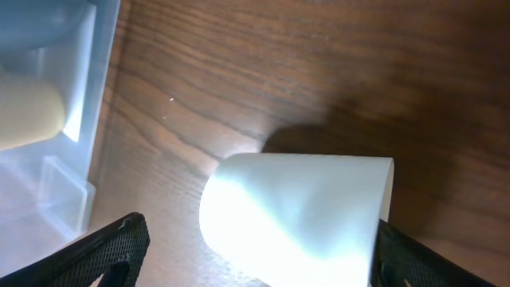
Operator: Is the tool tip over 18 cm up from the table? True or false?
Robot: false
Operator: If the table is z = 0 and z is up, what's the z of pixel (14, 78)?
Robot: approx. 4.4 cm
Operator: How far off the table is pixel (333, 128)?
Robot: approx. 0.0 cm
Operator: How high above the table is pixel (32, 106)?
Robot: approx. 3.5 cm
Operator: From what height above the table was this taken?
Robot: approx. 15.5 cm
